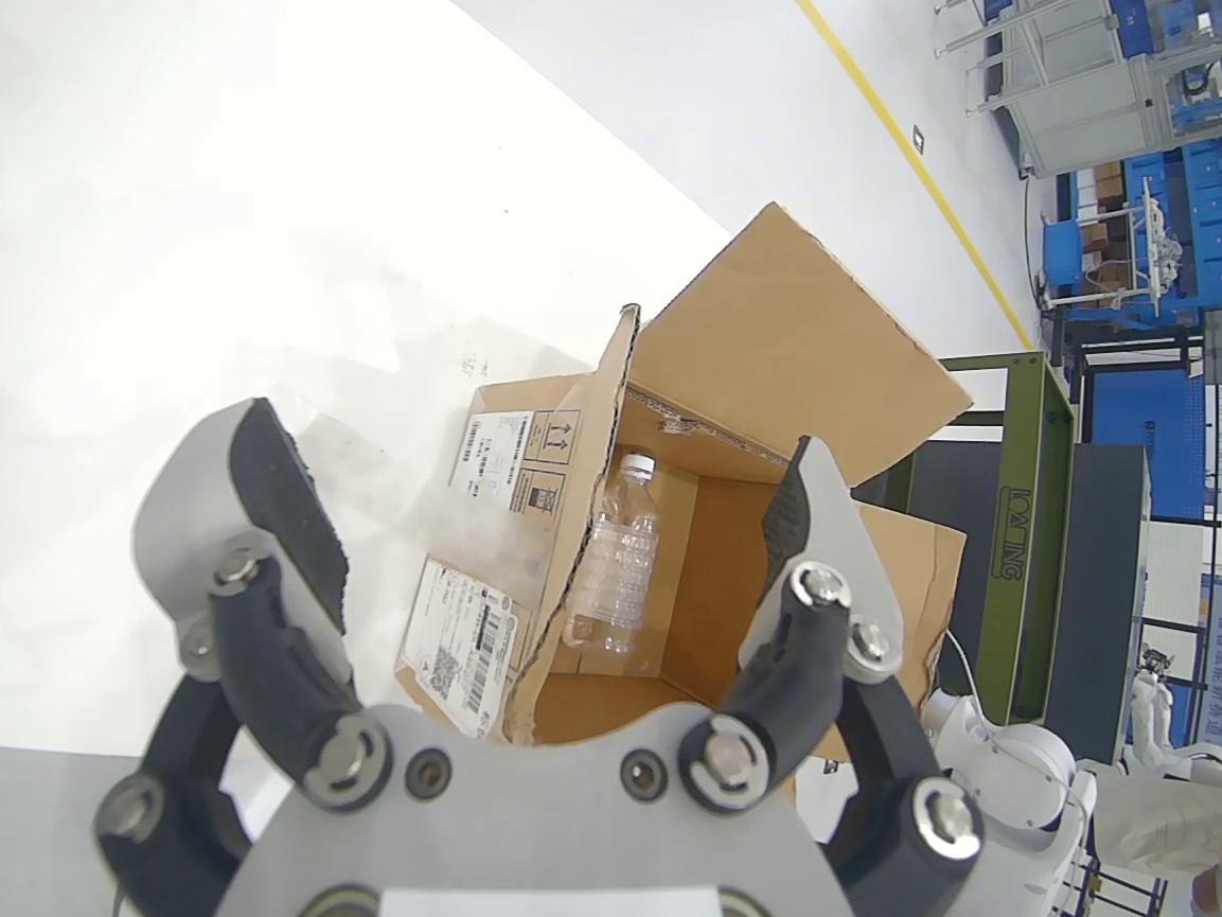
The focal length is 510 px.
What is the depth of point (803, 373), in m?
0.324
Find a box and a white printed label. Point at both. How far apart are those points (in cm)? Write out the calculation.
Box: at (774, 348), depth ≈ 30.0 cm
White printed label: at (462, 628), depth ≈ 31.9 cm
Difference across the image ≈ 25.7 cm
Depth difference = 31.9 − 30.0 = 1.9 cm
Straight-line distance = √(difference across the image² + depth difference²) = √(25.7² + 1.9²) = 25.8 cm
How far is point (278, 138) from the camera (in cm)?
33.9
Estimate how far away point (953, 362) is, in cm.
97.8
